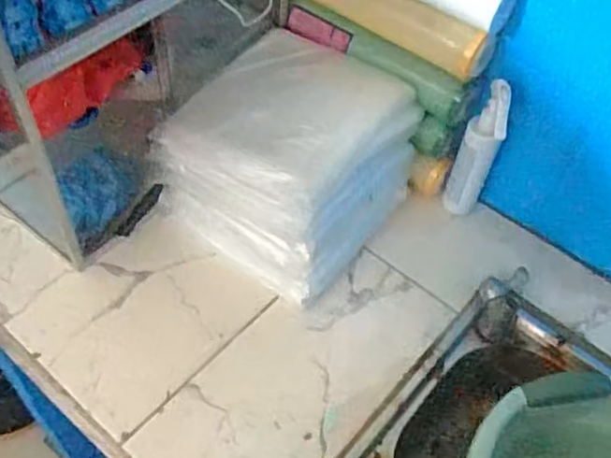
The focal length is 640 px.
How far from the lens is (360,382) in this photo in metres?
0.793

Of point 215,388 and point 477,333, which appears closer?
point 215,388

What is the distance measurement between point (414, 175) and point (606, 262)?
29.3 cm

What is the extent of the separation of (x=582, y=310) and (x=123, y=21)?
2.246 feet

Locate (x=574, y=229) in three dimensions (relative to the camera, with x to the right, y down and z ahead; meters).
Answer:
(0.376, 0.001, 0.900)

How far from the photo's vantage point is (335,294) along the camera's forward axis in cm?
85.8

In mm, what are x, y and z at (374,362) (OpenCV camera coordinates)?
(87, 168, 810)

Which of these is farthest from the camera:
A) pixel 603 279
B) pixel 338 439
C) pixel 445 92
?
pixel 603 279

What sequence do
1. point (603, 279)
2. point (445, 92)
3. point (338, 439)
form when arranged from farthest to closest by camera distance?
point (603, 279), point (445, 92), point (338, 439)

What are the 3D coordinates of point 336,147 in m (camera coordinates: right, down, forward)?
(0.036, -0.095, 0.748)

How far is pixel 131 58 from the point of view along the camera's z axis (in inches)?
31.69

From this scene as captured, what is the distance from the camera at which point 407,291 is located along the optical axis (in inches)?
34.40

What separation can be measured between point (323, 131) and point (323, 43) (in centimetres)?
17.7

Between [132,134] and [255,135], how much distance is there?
7.61 inches

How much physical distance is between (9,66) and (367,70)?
43.6cm

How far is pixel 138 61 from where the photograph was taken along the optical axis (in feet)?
2.685

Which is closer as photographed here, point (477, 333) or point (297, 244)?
point (297, 244)

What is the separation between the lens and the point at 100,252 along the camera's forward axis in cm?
86.4

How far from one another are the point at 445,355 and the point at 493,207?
0.795ft

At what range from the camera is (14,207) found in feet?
3.024

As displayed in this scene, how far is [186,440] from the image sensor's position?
730 mm

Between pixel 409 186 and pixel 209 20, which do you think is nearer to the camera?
pixel 209 20

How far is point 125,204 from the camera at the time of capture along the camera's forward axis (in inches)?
34.88
